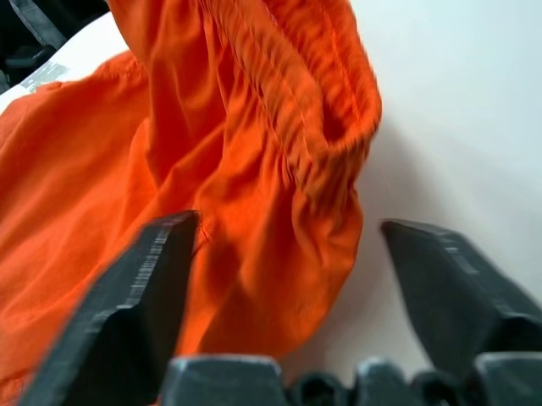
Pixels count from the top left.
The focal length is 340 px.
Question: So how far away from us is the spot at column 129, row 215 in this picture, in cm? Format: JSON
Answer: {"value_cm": 16.5}

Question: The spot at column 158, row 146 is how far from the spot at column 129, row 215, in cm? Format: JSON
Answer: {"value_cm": 3.7}

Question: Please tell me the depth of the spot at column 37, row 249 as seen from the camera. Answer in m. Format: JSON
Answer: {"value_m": 0.185}

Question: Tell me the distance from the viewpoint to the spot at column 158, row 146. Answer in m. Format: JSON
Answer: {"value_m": 0.158}

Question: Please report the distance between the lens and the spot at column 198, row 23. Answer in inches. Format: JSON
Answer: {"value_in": 5.5}

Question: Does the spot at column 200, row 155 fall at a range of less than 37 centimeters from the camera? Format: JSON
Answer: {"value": true}

